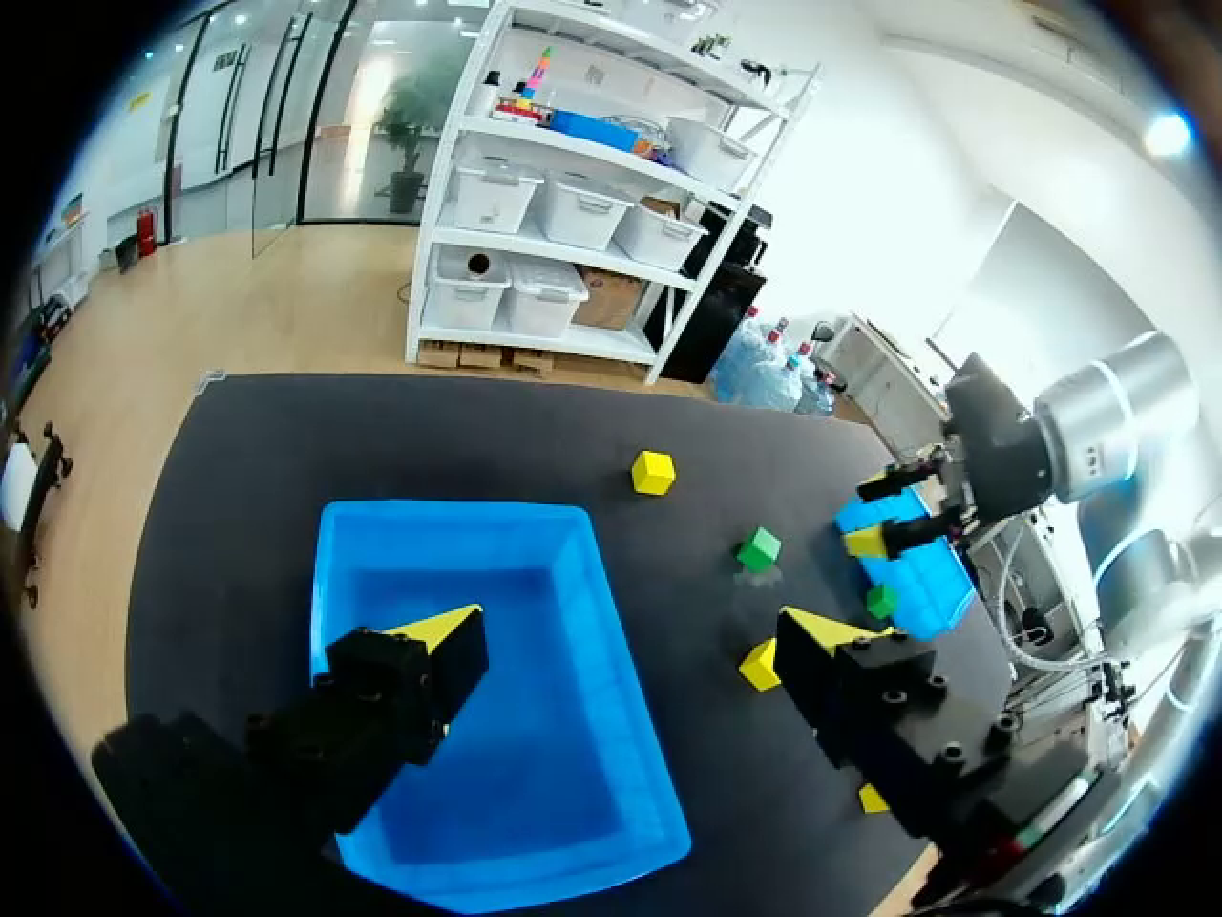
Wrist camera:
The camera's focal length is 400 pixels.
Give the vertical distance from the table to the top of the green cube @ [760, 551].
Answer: roughly 1.1 in
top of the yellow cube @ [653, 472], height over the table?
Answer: roughly 1.1 in
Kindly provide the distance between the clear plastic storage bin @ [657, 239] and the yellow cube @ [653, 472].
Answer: roughly 51.5 in
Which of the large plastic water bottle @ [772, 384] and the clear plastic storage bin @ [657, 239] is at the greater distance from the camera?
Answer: the large plastic water bottle
